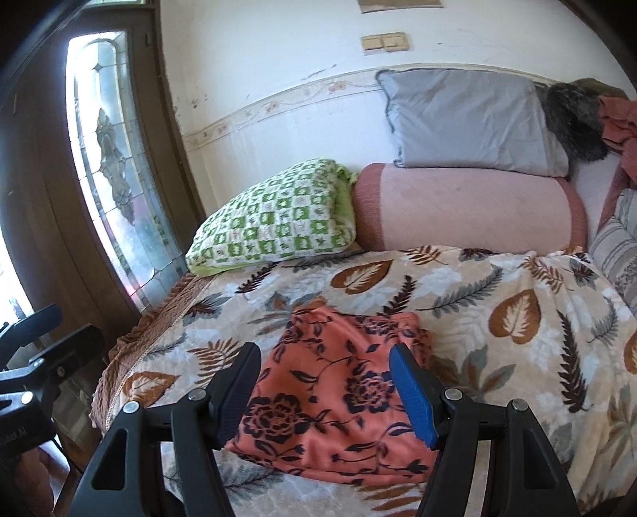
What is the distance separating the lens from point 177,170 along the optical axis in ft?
3.27

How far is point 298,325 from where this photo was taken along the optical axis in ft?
1.30

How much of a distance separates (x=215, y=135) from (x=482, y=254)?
125.9 cm

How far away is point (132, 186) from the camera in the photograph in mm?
782

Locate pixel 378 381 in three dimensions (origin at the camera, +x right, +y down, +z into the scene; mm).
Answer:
(70, 127, 281)

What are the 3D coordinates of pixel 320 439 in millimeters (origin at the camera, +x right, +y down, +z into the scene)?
(-2, 172, 223)

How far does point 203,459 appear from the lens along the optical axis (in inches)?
1.90

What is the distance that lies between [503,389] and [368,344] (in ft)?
0.74

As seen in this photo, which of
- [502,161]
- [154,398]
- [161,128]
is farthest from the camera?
[161,128]

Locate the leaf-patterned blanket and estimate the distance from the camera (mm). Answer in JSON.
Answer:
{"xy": [498, 318], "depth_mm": 368}

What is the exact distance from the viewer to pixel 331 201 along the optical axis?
2.072 feet

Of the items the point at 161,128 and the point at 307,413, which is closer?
the point at 307,413

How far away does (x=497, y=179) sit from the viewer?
0.54m

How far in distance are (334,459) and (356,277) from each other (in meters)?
0.43

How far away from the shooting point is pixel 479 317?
1.265 feet

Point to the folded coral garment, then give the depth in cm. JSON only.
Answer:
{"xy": [337, 401], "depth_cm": 27.4}

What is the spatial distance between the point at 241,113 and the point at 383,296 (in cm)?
102.8

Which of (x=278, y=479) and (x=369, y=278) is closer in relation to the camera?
(x=278, y=479)

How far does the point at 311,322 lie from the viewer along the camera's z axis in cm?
40.2
